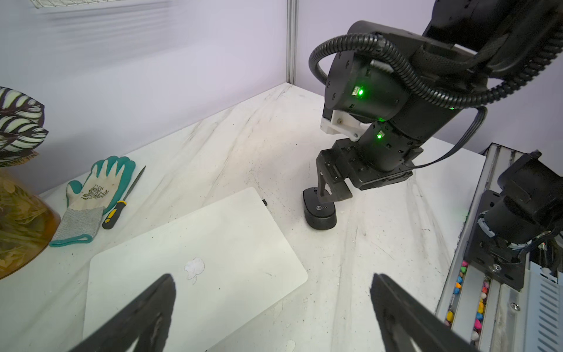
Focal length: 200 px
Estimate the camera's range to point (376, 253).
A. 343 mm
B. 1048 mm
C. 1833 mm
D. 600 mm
A
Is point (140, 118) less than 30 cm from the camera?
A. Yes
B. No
B
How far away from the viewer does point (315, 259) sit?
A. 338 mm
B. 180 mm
A
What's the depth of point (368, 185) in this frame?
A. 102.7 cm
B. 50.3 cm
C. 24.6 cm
C
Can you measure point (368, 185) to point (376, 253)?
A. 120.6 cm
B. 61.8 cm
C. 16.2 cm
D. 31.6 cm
C
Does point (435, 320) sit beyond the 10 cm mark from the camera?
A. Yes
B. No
B
